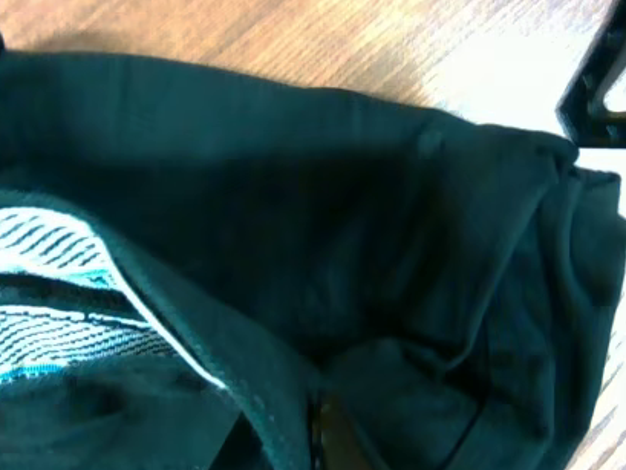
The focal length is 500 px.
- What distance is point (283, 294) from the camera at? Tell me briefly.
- Around 202 millimetres.
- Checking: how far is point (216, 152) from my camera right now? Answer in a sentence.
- The depth is 211 millimetres.
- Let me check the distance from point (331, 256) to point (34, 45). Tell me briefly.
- Best guess: 174 millimetres.
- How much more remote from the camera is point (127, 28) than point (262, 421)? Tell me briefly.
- Roughly 154 millimetres farther from the camera.
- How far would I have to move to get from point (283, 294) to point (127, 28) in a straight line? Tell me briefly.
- Just about 147 millimetres.
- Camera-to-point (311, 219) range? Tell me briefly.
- Around 208 millimetres.
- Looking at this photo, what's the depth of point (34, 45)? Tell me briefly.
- Roughly 232 millimetres from the viewpoint.
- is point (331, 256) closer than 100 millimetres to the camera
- No
